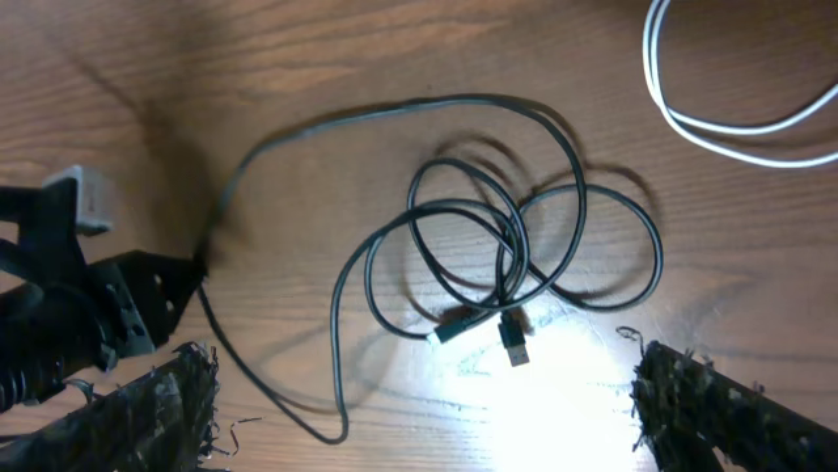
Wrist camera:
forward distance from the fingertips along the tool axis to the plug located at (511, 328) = 165 millimeters
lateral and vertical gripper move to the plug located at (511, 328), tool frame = 64 millimeters to the right, 107 millimeters down
